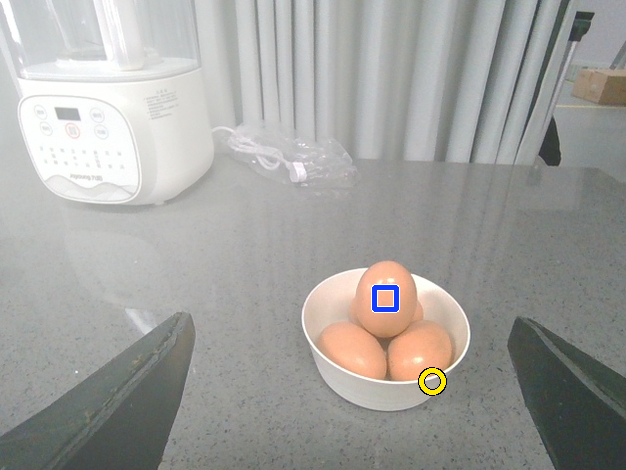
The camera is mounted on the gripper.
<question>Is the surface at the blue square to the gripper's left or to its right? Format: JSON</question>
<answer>{"value": "right"}</answer>
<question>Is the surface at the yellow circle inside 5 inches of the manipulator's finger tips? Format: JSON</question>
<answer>{"value": false}</answer>
